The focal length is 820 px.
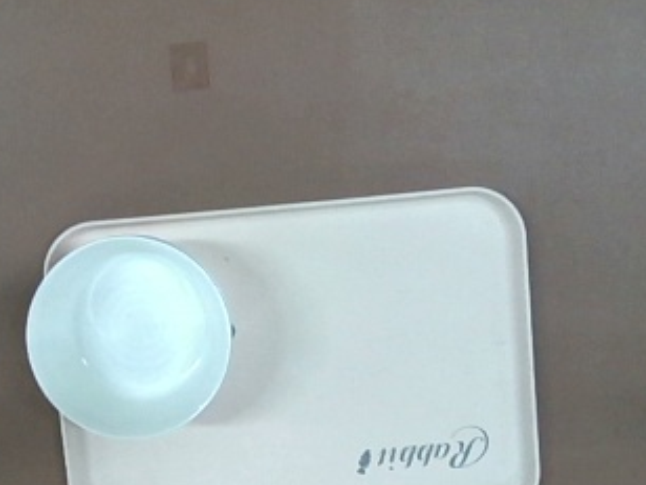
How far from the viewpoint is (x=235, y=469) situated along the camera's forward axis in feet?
1.75

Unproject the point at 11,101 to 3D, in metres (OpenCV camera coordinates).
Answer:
(-0.199, -0.090, 0.503)

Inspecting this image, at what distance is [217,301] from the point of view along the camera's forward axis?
0.48 meters

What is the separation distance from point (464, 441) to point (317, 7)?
29.6cm

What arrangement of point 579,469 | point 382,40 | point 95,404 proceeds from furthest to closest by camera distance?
point 579,469, point 382,40, point 95,404

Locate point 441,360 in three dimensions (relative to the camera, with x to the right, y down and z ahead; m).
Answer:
(0.076, 0.076, 0.538)

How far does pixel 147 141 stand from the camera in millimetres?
512

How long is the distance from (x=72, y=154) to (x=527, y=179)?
291 mm

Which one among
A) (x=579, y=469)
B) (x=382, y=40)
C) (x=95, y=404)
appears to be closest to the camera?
(x=95, y=404)

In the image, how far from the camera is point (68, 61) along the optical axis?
50.4 cm

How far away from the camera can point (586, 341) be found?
54.5 cm

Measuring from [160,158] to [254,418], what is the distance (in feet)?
0.59

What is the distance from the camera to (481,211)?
530 millimetres

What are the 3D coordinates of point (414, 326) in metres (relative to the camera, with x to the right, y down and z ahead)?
(0.058, 0.054, 0.534)

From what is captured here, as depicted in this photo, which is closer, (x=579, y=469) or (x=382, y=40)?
(x=382, y=40)

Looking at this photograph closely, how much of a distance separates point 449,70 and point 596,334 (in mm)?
196

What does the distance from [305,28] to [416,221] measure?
14.1cm

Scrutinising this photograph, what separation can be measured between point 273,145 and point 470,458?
0.793 ft

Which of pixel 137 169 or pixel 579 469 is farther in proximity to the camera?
pixel 579 469

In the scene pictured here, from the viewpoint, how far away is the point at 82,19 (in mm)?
502

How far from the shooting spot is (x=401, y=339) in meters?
0.53

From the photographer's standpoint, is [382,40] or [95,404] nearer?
[95,404]

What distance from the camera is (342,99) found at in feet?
1.70
